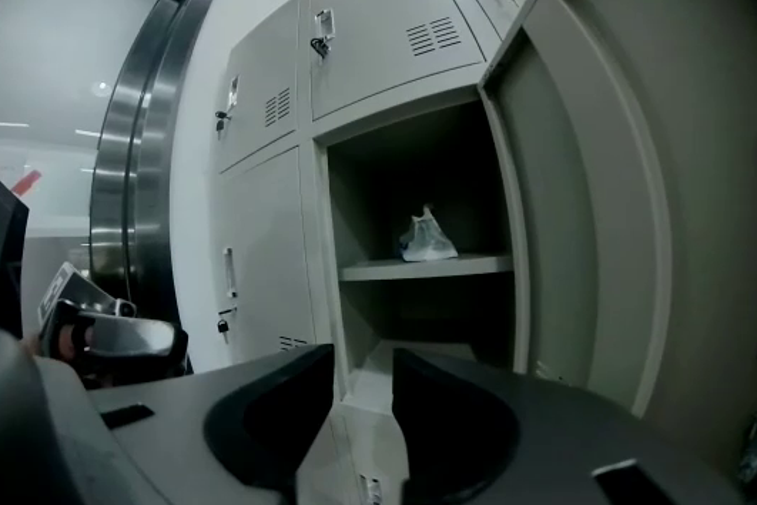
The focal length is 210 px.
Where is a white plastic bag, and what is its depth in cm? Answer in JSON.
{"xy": [424, 241], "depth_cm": 35.7}
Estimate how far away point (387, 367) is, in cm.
40.3
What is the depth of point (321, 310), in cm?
31.5
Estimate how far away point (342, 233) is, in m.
0.420
